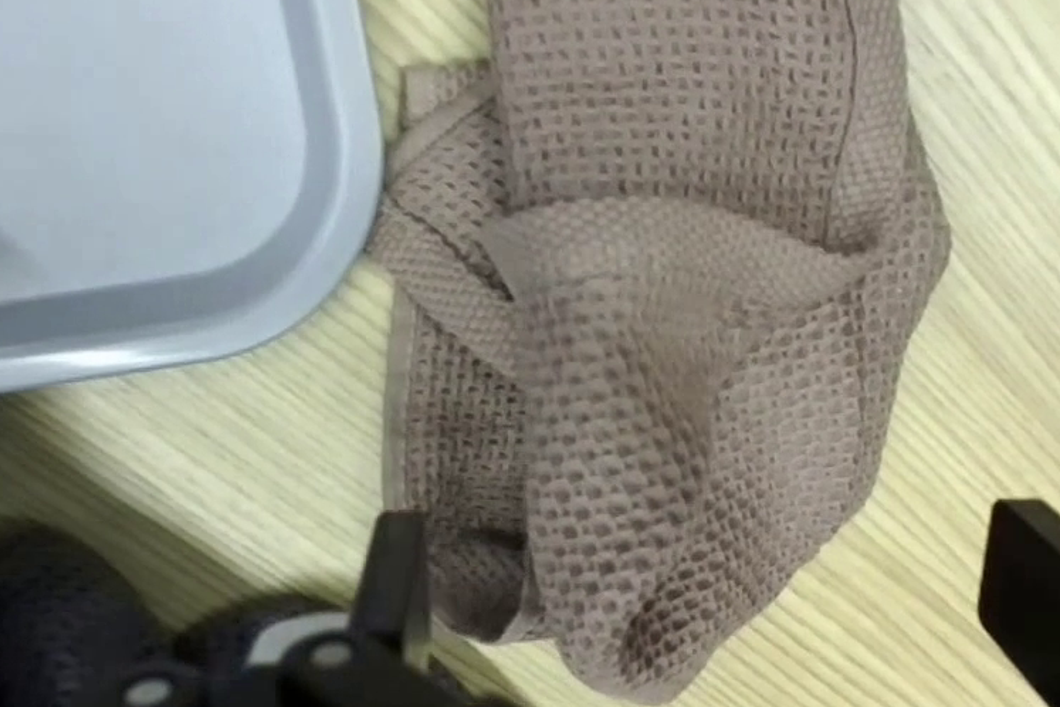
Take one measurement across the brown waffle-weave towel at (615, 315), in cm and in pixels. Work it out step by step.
Actual size ≈ 13.8 cm
Opposite edges: (396, 315), (918, 315)
Size in the image = 918 - 396 = 522 px
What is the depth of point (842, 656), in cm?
34.6
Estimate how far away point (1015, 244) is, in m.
0.299
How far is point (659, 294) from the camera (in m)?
0.226
